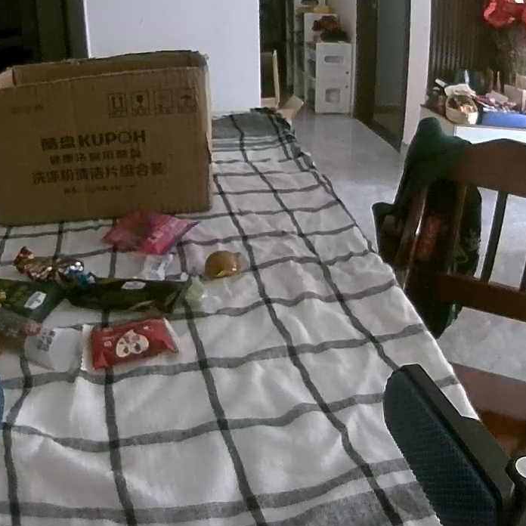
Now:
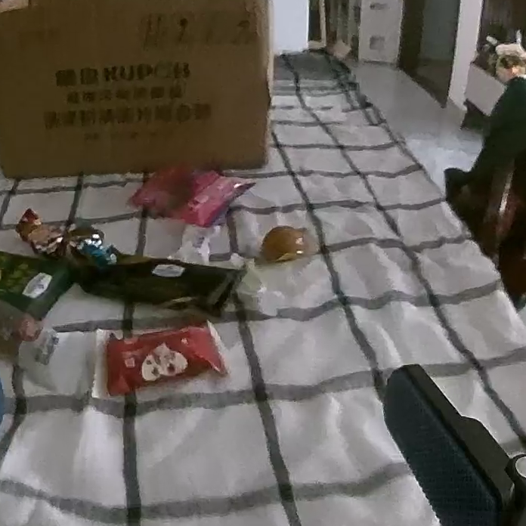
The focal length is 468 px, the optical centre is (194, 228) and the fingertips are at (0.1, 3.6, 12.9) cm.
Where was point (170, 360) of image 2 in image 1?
[136, 341]
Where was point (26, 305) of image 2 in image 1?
[28, 313]
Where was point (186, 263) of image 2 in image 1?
[146, 280]
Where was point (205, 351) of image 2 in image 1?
[162, 335]
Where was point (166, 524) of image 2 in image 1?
[138, 450]
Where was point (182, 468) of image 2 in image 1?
[148, 414]
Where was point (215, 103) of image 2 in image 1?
[167, 161]
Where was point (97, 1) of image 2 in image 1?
[72, 82]
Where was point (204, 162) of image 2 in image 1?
[160, 207]
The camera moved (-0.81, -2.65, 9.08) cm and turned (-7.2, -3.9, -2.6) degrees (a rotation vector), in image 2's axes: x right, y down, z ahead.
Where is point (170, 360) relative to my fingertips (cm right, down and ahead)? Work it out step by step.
In image 1: (136, 341)
Lens distortion: small
With the camera's turn undone = (136, 341) rotated by (7.2, 3.9, 2.6) degrees = (165, 278)
Disparity in y = 278 - 360 = -82 px
Pixels from centre = 278 - 228 = 50 px
Depth = (focal length * move down - pixels from centre * move ahead) / disparity = (468 * (-2.65) - 50 * 9.08) / (-82) = (-1240.2 - 454) / (-82) = -1694.2 / (-82) = 20.7 cm
Right of the camera: about -1.1 cm
Down from the camera: about 6.0 cm
From the fingertips = (right, down, depth) - fingertips = (-1.1, 6.0, 20.7) - (0.1, 3.6, 12.9) = (-1.2, 2.4, 7.8) cm
Between the fingers? no
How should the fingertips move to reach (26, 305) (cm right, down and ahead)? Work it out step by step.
In image 1: (28, 313)
Lens distortion: significant, but it mostly cancels in the depth
With the camera's turn undone = (28, 313) rotated by (7.2, 3.9, 2.6) degrees = (63, 246)
Disparity in y = 246 - 305 = -59 px
Pixels from centre = 246 - 228 = 18 px
Depth = (focal length * move down - pixels from centre * move ahead) / disparity = (468 * (-2.65) - 18 * 9.08) / (-59) = (-1240.2 - 163.44) / (-59) = -1403.64 / (-59) = 23.8 cm
Right of the camera: about -9.0 cm
Down from the camera: about 4.1 cm
From the fingertips = (right, down, depth) - fingertips = (-9.0, 4.1, 23.8) - (0.1, 3.6, 12.9) = (-9.1, 0.5, 10.9) cm
Between the fingers? no
